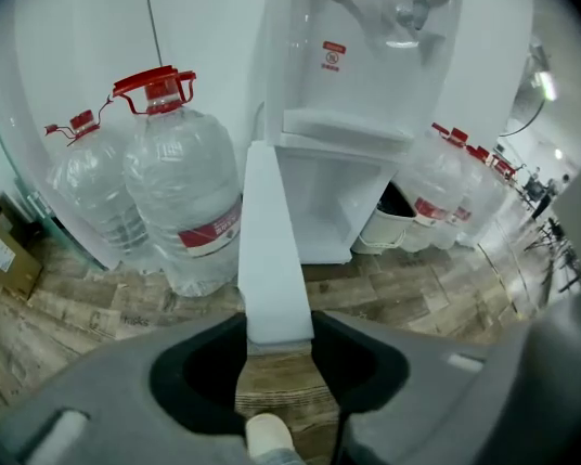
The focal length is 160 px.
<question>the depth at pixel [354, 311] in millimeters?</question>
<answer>roughly 468 mm</answer>
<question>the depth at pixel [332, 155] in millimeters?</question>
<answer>roughly 274 mm</answer>
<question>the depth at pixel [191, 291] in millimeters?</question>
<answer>roughly 431 mm</answer>
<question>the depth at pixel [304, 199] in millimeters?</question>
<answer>roughly 571 mm</answer>
